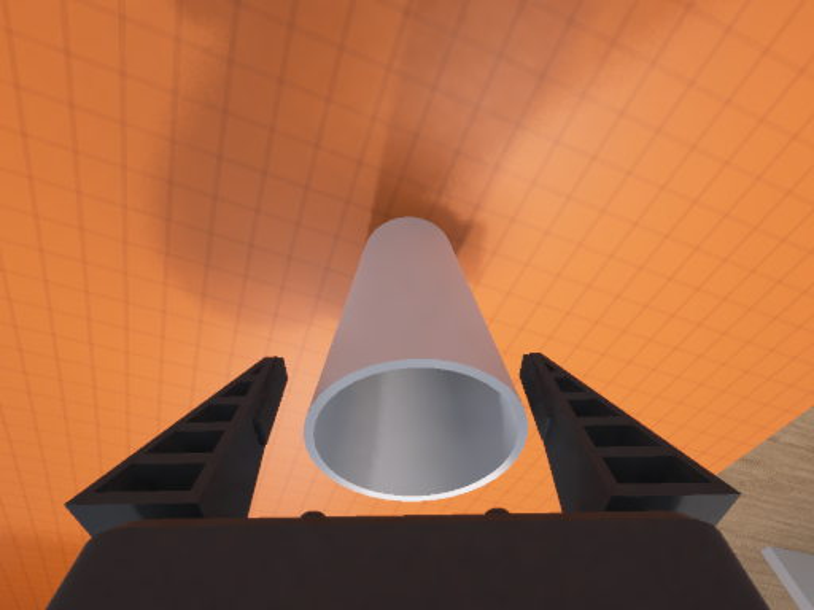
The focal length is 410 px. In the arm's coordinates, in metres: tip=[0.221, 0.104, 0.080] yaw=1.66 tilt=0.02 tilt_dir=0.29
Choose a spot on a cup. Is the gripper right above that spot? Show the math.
Cup: at (414, 407)
Going straight down, the gripper lands at: (401, 246)
Offset right in the picture ≈ 0.005 m
Offset up in the picture ≈ -0.037 m
Picture right, in the arm's axes = (cos(yaw), sin(yaw)) = (cos(1.66), sin(1.66)) = (-0.089, 0.996)
Picture up, in the arm's axes = (-sin(yaw), cos(yaw)) = (-0.996, -0.089)
Move = offset right × picture right + offset up × picture up = 0.005 × (-0.089, 0.996) + (-0.037) × (-0.996, -0.089) = (0.036, 0.008) m
Goal = tip + move = (0.221, 0.104) + (0.036, 0.008) = (0.257, 0.112) m
Length of the move = √(0.036² + 0.008²) = 0.037 m
Lined up (within 0.02 m)? 0.037 ≥ 0.02, so no
